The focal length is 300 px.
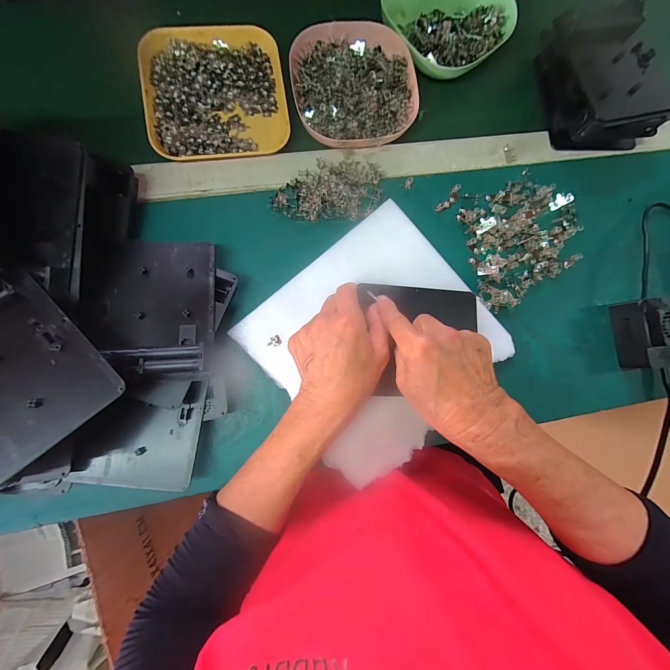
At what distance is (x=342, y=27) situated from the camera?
33.9 cm

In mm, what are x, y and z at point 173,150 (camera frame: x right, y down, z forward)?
(-171, -196, 320)

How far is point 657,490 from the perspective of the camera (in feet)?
2.285

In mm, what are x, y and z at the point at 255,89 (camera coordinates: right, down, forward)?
(-89, -275, 337)

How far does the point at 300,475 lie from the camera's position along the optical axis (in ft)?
0.834

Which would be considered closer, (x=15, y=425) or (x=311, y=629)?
(x=311, y=629)

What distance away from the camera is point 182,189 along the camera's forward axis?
317 millimetres

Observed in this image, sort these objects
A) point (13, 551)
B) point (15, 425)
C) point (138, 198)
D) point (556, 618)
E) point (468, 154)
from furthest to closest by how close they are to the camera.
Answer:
point (13, 551)
point (468, 154)
point (138, 198)
point (15, 425)
point (556, 618)

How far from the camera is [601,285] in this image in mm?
360

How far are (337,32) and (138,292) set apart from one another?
1.176 ft

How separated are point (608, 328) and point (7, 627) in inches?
47.91

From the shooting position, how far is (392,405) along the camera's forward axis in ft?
1.060

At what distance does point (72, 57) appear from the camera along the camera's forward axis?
0.354m

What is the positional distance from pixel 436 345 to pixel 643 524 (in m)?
0.186

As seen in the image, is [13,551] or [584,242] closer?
[584,242]

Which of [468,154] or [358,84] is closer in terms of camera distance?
[358,84]

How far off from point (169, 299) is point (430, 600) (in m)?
0.299

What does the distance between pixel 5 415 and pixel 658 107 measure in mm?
672

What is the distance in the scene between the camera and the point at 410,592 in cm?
18.0

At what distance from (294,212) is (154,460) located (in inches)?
11.00

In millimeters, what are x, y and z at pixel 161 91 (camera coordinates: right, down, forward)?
(-185, -259, 320)

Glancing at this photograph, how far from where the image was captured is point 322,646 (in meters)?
0.171

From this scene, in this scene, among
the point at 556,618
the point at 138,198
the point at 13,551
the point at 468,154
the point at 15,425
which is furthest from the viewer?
the point at 13,551
